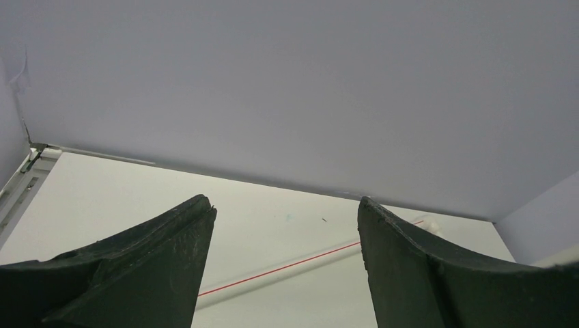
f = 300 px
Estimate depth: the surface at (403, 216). Somewhere near 71.6 cm.
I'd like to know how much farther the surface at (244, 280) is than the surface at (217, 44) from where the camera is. 6.3 cm.
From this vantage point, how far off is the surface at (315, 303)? The surface at (315, 303) sits about 50.1 cm away.
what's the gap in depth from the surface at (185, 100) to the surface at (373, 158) 12.9 cm farther.
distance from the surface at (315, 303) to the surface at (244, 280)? About 12.9 cm, straight-line.
